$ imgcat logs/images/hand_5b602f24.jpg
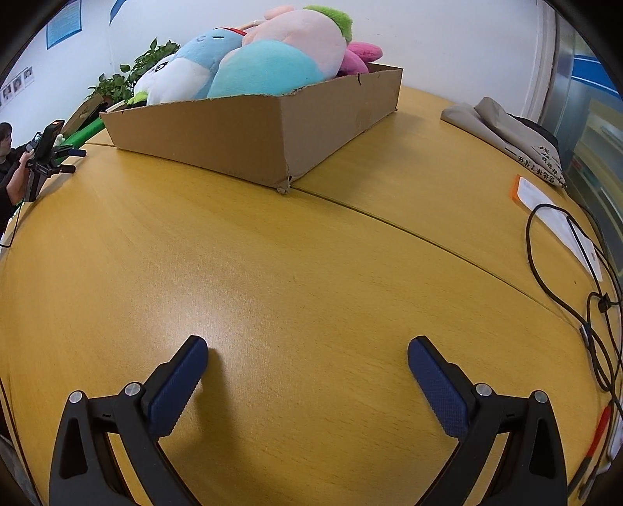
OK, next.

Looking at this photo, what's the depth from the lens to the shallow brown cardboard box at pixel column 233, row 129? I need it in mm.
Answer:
It's roughly 154 mm from the lens.
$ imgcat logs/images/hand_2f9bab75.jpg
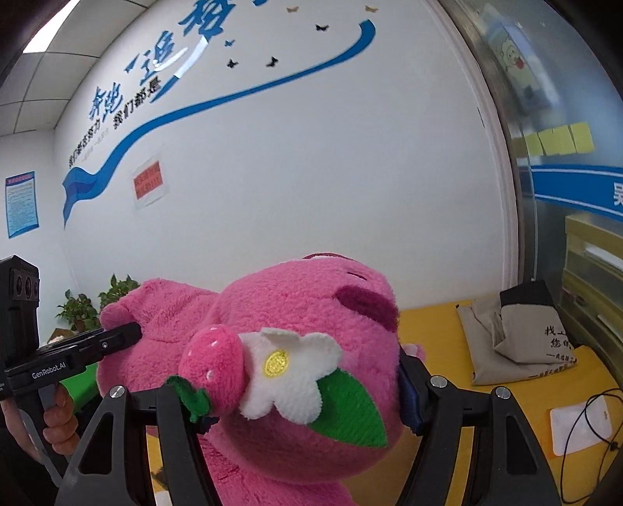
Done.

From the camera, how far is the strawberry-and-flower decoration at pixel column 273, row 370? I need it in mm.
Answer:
Somewhere near 72 mm.
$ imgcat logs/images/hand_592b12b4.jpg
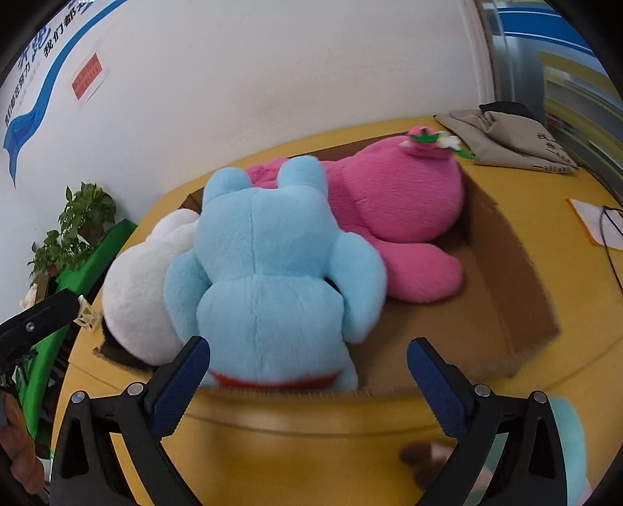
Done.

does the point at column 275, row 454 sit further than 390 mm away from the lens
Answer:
no
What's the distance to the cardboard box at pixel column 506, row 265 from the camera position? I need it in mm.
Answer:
It's roughly 153 mm from the lens.
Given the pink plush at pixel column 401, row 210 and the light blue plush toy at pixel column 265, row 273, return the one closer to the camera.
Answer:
That would be the light blue plush toy.
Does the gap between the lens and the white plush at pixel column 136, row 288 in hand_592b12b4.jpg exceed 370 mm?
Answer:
no
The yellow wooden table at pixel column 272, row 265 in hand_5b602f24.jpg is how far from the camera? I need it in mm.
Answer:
142 mm, roughly.
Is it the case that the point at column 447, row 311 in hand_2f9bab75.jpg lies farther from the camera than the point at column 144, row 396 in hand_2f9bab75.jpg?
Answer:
yes
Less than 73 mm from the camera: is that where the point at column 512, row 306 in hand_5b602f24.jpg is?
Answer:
no
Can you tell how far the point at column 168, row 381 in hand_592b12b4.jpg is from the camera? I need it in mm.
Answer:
68 mm, roughly.
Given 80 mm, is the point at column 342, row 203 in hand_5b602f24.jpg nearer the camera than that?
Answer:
no
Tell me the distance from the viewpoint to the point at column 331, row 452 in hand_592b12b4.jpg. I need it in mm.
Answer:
It's 149 mm away.
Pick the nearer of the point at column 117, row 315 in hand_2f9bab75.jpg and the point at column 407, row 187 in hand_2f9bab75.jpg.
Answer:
The point at column 117, row 315 in hand_2f9bab75.jpg.
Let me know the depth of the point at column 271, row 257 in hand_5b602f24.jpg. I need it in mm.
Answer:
Somewhere near 146 mm.
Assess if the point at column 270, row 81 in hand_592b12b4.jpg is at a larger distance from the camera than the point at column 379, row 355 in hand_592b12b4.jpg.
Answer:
yes
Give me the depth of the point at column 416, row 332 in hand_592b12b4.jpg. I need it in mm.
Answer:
Maybe 193 mm.
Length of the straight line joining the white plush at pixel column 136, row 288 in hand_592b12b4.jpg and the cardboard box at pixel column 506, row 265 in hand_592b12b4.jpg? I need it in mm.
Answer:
Roughly 324 mm.
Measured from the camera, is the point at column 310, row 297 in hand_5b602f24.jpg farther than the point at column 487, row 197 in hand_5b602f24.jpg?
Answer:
no
